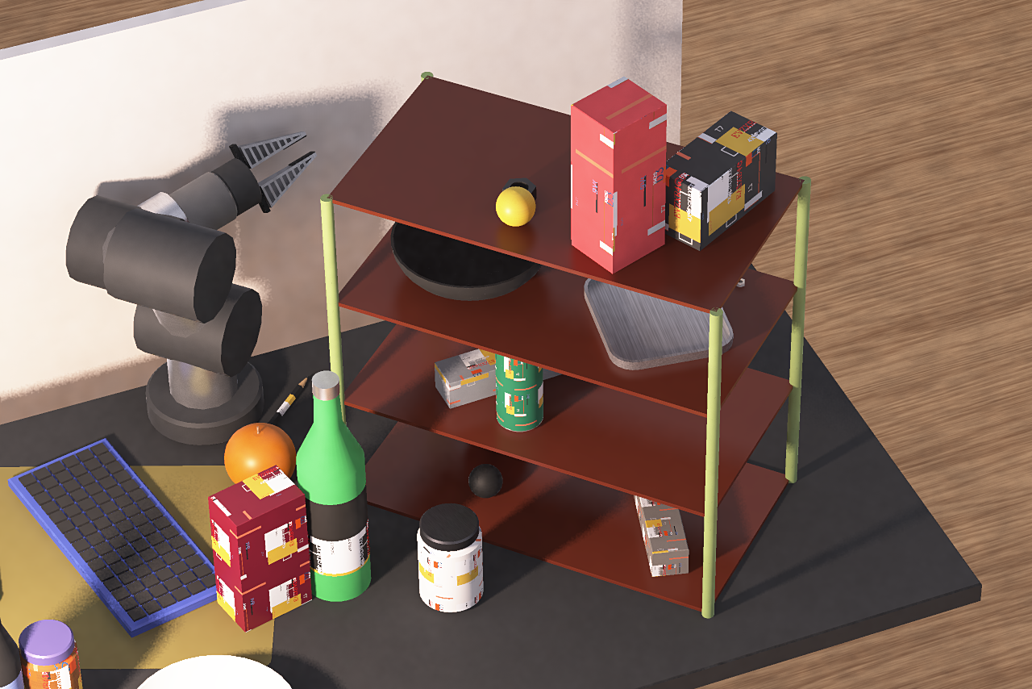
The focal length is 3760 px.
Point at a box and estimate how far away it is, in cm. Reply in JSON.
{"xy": [618, 174], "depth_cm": 391.6}
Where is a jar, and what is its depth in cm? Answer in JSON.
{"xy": [450, 557], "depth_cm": 418.4}
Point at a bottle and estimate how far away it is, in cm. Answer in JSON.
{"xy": [334, 498], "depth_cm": 415.8}
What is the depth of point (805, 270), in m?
4.194
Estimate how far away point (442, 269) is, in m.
4.232
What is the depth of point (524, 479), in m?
4.405
